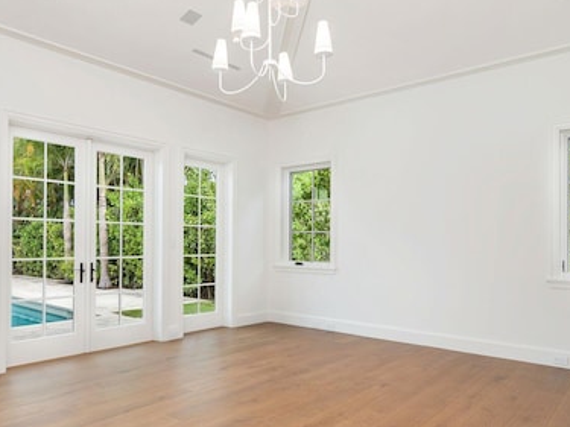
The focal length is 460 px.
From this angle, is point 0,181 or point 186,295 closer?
point 0,181

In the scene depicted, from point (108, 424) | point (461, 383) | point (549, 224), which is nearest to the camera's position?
point (108, 424)

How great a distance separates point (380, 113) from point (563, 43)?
6.38ft

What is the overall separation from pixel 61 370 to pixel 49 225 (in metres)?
1.43

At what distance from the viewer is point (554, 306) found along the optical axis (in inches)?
183

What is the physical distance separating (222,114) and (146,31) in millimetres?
1846

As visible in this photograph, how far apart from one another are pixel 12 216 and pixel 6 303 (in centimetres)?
81

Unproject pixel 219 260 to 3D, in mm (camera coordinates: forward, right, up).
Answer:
(6390, -931, -670)

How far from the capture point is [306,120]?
6.66 meters

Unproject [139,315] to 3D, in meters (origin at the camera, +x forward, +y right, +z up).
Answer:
(5.30, -1.74, -1.21)

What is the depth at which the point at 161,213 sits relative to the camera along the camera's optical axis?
5440 millimetres

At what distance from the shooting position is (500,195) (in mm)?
5032

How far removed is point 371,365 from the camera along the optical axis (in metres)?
4.51

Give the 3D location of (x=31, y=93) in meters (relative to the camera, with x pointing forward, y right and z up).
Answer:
(4.32, -2.43, 1.14)

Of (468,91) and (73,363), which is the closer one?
(73,363)

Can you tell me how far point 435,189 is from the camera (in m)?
5.47

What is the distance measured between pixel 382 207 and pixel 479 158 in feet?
4.00

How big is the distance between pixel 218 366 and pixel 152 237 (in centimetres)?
191

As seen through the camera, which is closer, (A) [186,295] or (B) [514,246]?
(B) [514,246]

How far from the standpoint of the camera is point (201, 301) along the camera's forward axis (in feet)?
20.2

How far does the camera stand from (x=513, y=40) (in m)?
4.76

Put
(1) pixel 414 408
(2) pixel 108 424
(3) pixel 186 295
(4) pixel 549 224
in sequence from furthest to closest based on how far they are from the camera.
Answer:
1. (3) pixel 186 295
2. (4) pixel 549 224
3. (1) pixel 414 408
4. (2) pixel 108 424

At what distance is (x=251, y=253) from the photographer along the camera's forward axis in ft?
21.9
